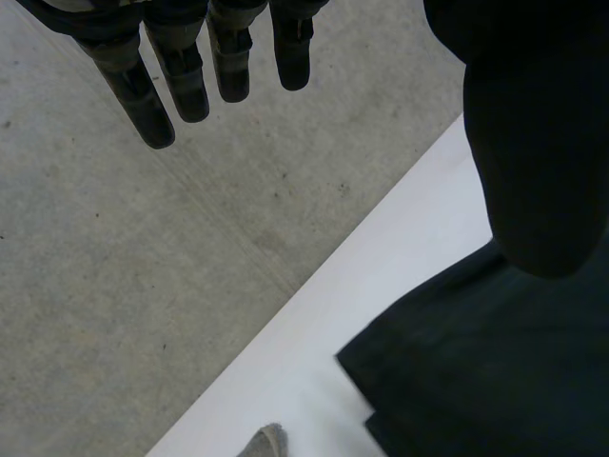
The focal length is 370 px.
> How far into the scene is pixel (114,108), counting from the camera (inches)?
22.8 in
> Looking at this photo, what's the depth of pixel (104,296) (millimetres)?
562 mm
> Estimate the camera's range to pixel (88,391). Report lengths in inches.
21.6 in
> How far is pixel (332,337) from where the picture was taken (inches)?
17.6 in
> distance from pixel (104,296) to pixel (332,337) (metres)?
0.358 m
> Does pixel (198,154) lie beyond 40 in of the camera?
no
